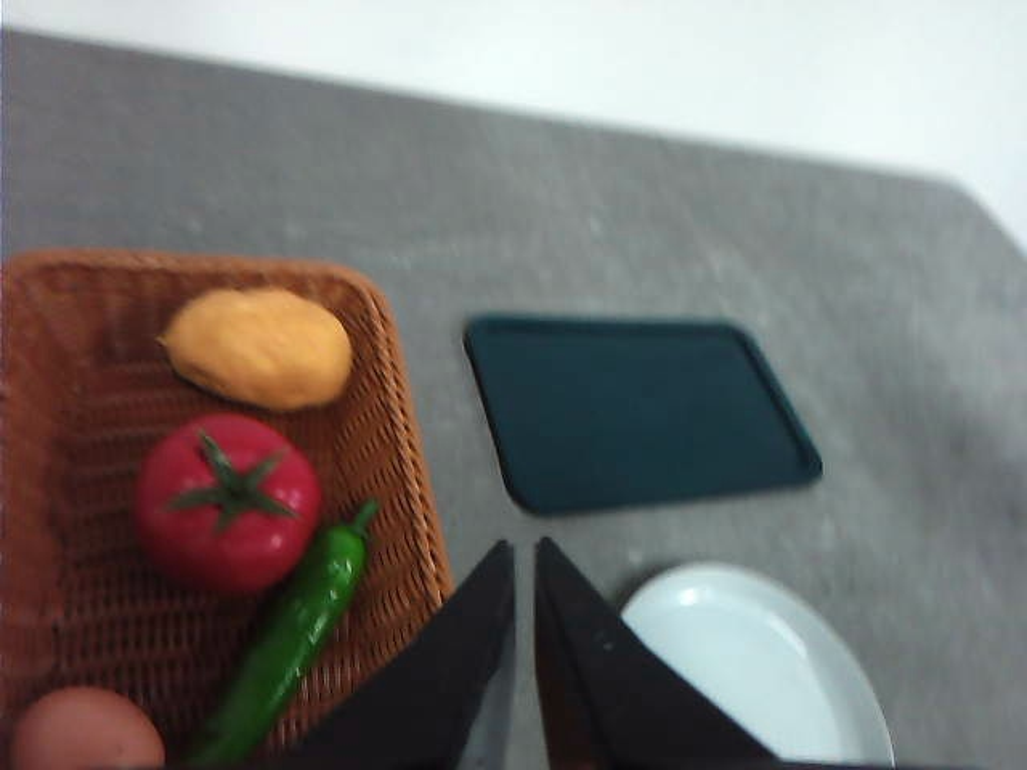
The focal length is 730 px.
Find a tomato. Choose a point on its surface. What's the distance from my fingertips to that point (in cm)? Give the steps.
Where the fingertips would meet: pixel (531, 561), depth ≈ 12.3 cm
Tomato: pixel (227, 493), depth ≈ 31.3 cm
Ahead = object depth - fingertip depth = 31.3 - 12.3 = 19.0 cm
Right of the fingertips ≈ -12.9 cm
Down from the fingertips ≈ 1.6 cm
Distance = √(ahead² + right² + down²) = √(19.0² + (-12.9)² + 1.6²) = 23.0 cm
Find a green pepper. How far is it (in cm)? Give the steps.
Pixel: (312, 602)
Opposite edges: (263, 622), (317, 654)
Span in the image = √((317 - 263)² + (654 - 622)²) = 63 px
Actual span ≈ 2.8 cm
Distance from the camera = focal length × actual span / span in the image = 730 × 2.8 / 63 = 32.4 cm
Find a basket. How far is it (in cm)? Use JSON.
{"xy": [90, 393], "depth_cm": 38.9}
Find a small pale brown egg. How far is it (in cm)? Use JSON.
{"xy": [81, 729], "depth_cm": 27.0}
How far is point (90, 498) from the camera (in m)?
0.359
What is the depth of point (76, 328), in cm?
38.6
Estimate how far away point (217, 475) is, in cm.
31.5
